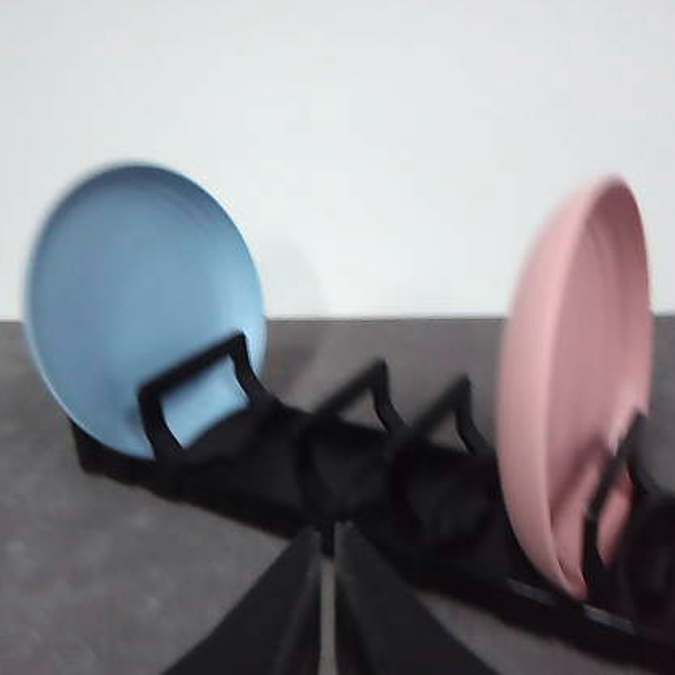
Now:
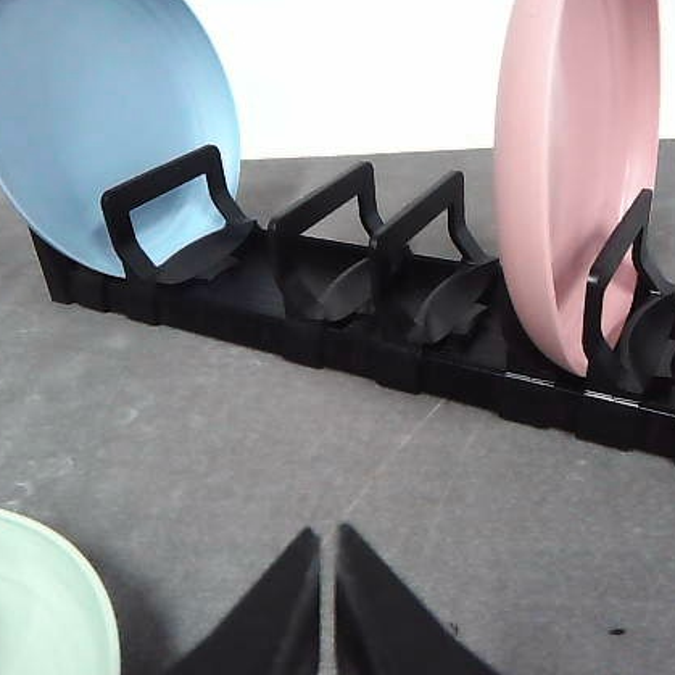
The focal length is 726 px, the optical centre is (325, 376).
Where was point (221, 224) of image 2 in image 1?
[245, 402]
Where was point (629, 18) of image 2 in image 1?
[616, 257]
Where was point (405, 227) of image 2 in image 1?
[416, 433]
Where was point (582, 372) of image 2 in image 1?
[579, 596]
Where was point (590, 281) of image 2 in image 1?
[585, 509]
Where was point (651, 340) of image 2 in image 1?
[646, 554]
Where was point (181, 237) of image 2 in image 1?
[206, 415]
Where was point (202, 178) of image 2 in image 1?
[227, 356]
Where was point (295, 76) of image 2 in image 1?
[315, 249]
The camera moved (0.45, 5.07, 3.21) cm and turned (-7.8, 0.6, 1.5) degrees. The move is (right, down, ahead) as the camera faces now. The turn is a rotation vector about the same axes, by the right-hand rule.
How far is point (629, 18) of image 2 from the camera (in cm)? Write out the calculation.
Same point in image 1: (616, 257)
Lens distortion: small
Without the rotation = (616, 257) rotated by (7.8, -0.6, -1.5) degrees = (612, 145)
Shift in y = 145 - 18 = 127 px
Pixels from centre = 145 - 376 = -231 px
Depth = (focal length * move down - pixels from centre * move ahead) / shift = (726 * 5.07 - (-231) * 3.21) / 127 = (3680.82 - (-741.51)) / 127 = 4422.33 / 127 = 34.8 cm
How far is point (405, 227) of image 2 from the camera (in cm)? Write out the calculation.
Same point in image 1: (416, 433)
Lens distortion: small
Without the rotation = (416, 433) rotated by (7.8, -0.6, -1.5) degrees = (408, 332)
Shift in y = 332 - 227 = 105 px
Pixels from centre = 332 - 376 = -44 px
Depth = (focal length * move down - pixels from centre * move ahead) / shift = (726 * 5.07 - (-44) * 3.21) / 105 = (3680.82 - (-141.24)) / 105 = 3822.06 / 105 = 36.4 cm
